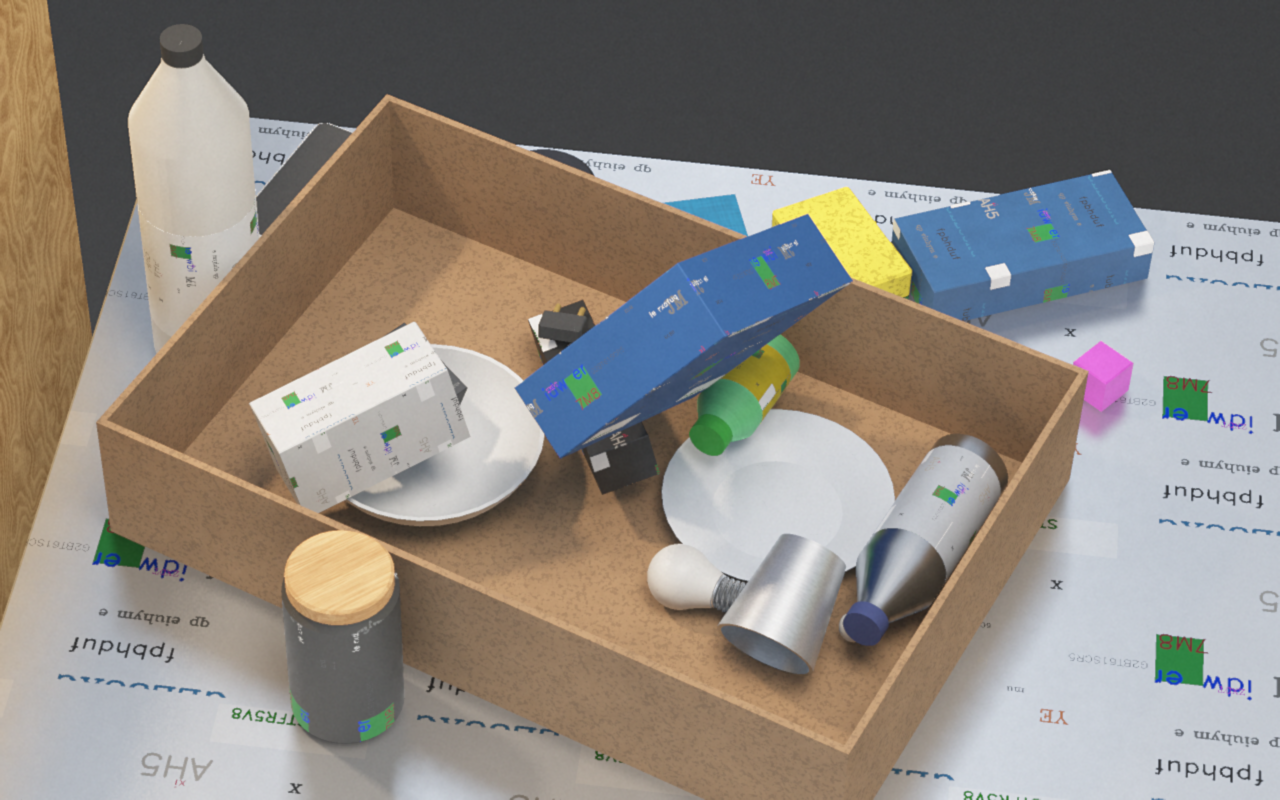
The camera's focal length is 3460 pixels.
How far is the plate at (777, 492) from me, looking through this camera? Use cm. 259
What distance separates the bulb at (690, 580) from the spot at (355, 643)? Use cm. 27
Estimate the true distance between the plate at (777, 492) and the box at (1024, 247). Use cm. 31
